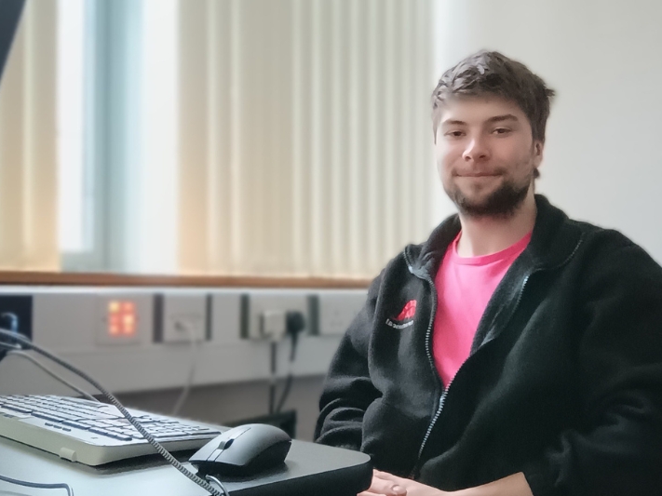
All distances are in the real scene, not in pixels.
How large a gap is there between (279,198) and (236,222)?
14cm

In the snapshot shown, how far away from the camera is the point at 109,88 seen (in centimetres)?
170

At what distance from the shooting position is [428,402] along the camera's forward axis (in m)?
0.93

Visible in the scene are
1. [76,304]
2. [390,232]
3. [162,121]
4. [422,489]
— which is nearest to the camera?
[422,489]

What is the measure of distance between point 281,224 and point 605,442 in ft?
3.76

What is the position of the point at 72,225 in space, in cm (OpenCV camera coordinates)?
(-56, -5, 161)

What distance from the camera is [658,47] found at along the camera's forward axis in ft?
5.11

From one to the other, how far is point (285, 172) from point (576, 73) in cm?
73

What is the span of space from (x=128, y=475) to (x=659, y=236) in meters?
1.28

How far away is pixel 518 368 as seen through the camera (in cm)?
86

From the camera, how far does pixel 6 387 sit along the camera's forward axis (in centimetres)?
127

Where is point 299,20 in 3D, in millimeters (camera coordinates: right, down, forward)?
(-81, -579, 1891)

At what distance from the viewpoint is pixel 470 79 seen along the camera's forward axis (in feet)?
3.06

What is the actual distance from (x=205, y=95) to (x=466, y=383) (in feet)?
3.47

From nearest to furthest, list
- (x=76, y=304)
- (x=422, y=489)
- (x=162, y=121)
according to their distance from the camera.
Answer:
(x=422, y=489) < (x=76, y=304) < (x=162, y=121)

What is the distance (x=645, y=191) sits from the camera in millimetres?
1567

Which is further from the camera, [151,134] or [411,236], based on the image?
[411,236]

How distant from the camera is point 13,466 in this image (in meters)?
0.67

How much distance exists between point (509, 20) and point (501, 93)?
1058 mm

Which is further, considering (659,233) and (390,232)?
(390,232)

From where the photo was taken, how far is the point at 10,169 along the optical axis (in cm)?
145

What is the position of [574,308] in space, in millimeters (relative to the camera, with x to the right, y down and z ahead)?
(292, 72, 882)
